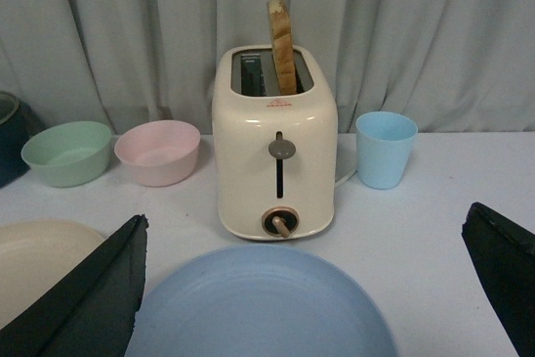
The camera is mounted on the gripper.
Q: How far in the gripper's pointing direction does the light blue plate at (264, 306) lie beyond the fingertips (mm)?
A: 152 millimeters
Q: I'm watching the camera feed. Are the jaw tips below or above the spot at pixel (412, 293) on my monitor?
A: above
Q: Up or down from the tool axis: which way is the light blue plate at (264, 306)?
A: down
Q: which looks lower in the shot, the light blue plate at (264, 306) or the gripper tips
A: the light blue plate at (264, 306)
